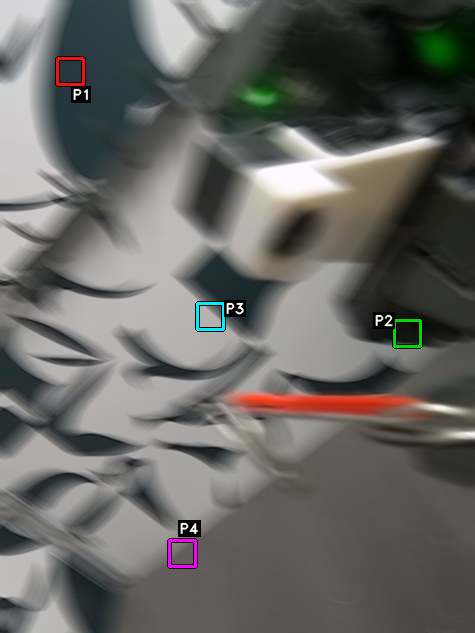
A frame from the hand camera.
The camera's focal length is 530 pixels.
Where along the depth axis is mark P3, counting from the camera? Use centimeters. 80.5
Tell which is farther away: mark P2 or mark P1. mark P1
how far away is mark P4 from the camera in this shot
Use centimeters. 79.4
